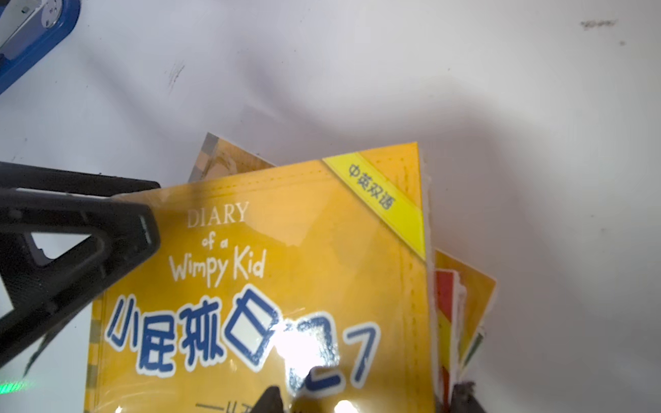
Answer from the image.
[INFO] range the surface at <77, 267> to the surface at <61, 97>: 25.4 cm
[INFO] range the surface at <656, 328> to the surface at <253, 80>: 20.6 cm
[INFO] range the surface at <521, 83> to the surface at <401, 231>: 8.4 cm
